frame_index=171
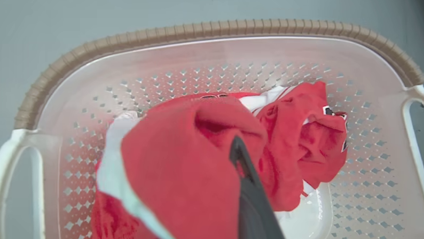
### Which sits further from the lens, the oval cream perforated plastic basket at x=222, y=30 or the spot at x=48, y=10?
The spot at x=48, y=10

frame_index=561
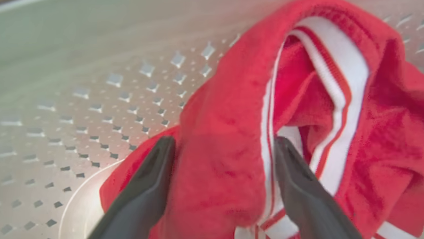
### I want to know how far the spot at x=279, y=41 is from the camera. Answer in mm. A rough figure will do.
90 mm

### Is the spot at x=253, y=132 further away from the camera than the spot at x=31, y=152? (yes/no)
No

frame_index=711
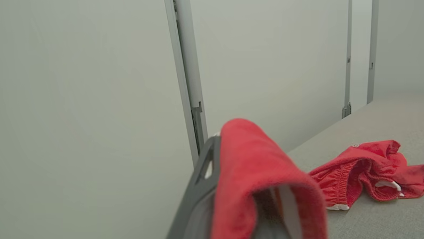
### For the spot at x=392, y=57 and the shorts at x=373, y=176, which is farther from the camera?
The spot at x=392, y=57

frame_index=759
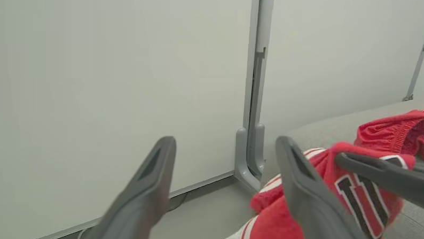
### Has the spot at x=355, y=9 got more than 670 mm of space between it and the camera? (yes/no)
Yes

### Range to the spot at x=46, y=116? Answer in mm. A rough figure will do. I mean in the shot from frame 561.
99 mm

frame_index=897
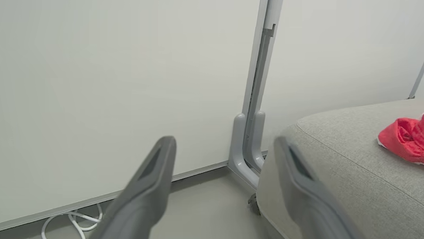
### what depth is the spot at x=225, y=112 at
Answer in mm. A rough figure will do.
750 mm

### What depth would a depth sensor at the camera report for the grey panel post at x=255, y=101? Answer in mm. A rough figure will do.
795 mm

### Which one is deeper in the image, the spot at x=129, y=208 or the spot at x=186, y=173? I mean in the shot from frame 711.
The spot at x=186, y=173

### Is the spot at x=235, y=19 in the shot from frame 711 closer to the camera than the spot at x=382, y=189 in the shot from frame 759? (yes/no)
No

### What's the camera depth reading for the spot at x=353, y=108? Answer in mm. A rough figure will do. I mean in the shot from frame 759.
1145 mm

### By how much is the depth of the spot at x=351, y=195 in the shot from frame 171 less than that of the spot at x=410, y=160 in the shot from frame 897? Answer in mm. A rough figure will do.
90 mm

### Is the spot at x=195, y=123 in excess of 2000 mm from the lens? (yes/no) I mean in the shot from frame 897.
No

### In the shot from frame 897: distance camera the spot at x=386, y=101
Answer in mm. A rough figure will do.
1214 mm

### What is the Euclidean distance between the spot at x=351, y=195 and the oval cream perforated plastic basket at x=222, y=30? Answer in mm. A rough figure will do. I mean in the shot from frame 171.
220 mm

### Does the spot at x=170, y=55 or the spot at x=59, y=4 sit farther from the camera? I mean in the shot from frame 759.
The spot at x=170, y=55

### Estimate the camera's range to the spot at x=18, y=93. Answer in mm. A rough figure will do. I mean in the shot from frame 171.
335 mm

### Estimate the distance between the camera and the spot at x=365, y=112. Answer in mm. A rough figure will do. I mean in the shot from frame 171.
241 mm

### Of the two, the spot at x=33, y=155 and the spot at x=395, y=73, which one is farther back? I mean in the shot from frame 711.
The spot at x=395, y=73

